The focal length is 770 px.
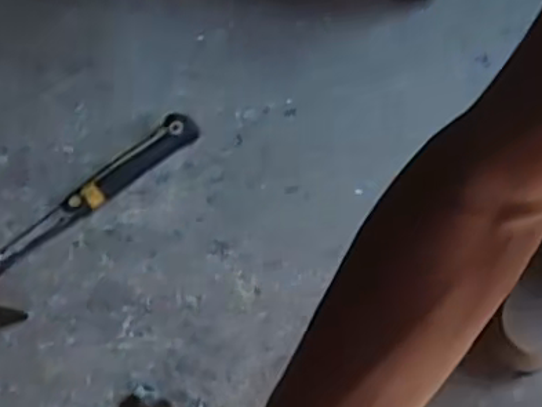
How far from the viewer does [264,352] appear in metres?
0.83

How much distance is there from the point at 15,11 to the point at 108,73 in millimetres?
139

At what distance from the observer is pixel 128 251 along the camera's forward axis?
871mm

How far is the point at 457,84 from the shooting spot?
39.89 inches

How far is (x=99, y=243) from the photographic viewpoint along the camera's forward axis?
873 mm

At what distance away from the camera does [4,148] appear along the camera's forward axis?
91.6cm

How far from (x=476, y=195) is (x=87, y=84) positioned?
2.238ft

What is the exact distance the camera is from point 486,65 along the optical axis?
102.7cm

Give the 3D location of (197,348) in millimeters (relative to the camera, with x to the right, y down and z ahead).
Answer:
(-78, 154, 823)

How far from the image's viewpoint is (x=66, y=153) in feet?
3.03

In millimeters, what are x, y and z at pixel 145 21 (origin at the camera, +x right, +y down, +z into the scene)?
(-158, -230, 974)

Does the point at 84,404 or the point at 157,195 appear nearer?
the point at 84,404

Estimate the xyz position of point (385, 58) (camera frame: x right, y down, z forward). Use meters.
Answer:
(0.151, -0.191, 1.014)

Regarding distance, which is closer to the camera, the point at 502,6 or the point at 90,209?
the point at 90,209

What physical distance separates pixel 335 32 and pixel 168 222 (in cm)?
33.9

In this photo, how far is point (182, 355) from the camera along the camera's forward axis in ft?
2.72

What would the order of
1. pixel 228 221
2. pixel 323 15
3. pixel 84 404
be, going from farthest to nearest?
pixel 323 15
pixel 228 221
pixel 84 404

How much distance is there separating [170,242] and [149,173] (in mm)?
89

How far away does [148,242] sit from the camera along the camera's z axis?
875 millimetres

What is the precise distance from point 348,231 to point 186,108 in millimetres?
249

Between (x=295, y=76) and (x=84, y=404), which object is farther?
(x=295, y=76)

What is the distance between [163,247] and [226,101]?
20.1 centimetres

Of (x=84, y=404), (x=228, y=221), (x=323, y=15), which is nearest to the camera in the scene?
(x=84, y=404)
